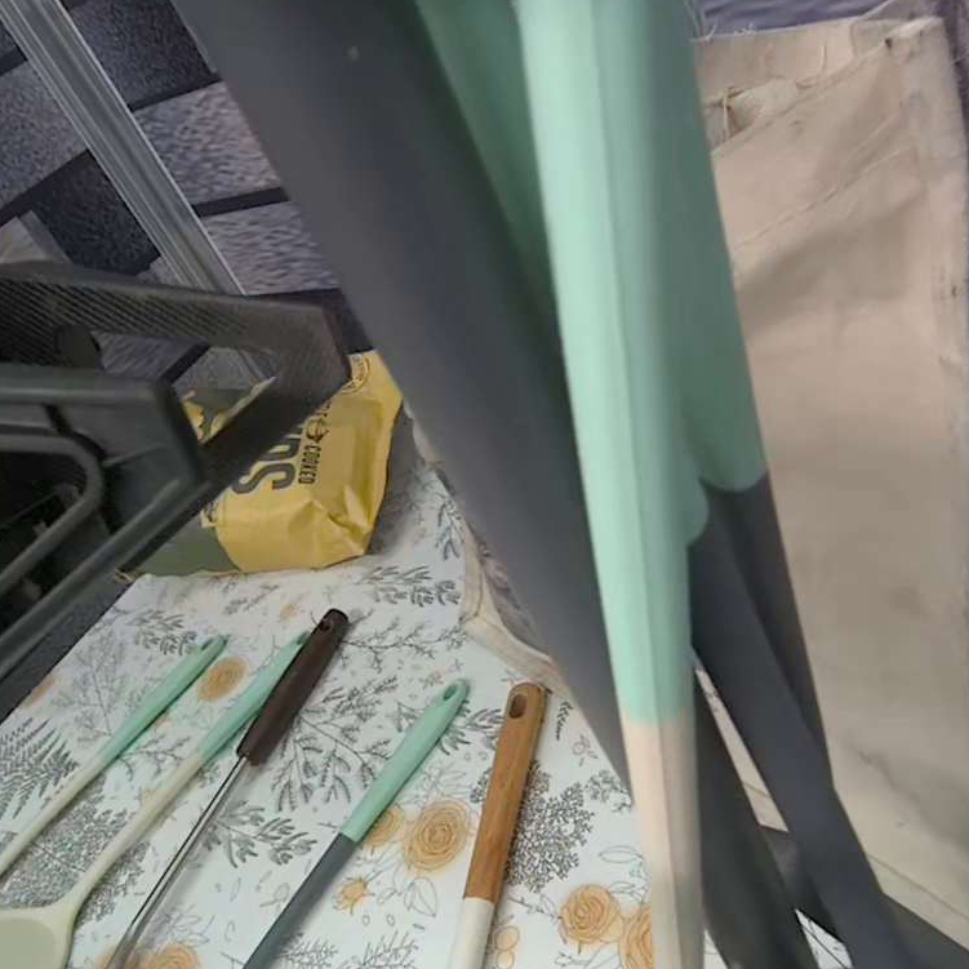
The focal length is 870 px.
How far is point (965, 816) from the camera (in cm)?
32.1
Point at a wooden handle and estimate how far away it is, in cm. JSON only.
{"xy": [527, 706], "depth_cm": 50.5}
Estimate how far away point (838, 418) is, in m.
0.273
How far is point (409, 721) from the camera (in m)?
0.556
